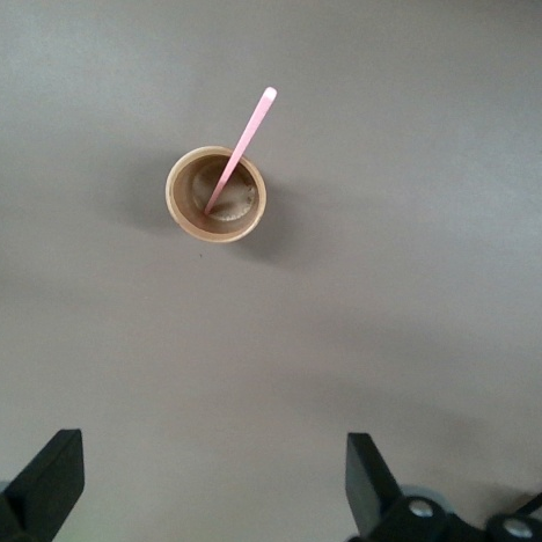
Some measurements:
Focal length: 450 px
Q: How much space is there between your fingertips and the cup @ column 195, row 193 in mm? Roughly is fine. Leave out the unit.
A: 355
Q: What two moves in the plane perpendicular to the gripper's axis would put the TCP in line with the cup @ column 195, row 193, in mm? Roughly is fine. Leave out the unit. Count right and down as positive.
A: -43, -114
